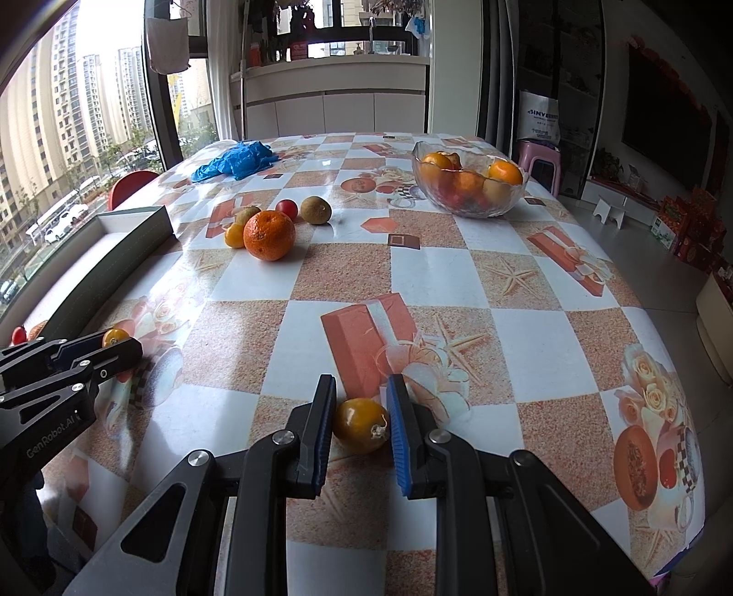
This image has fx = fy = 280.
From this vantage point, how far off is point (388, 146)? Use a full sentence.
Seen from the camera, point (388, 146) lies at a depth of 45.4 centimetres.
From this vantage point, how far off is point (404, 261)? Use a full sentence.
Seen from the camera, point (404, 261) lies at a depth of 20.0 centimetres.
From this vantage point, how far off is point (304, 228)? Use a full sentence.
Seen from the camera, point (304, 228) lies at a depth of 23.9 centimetres.
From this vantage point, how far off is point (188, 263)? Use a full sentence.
Seen from the camera, point (188, 263) lies at a depth of 21.2 centimetres.
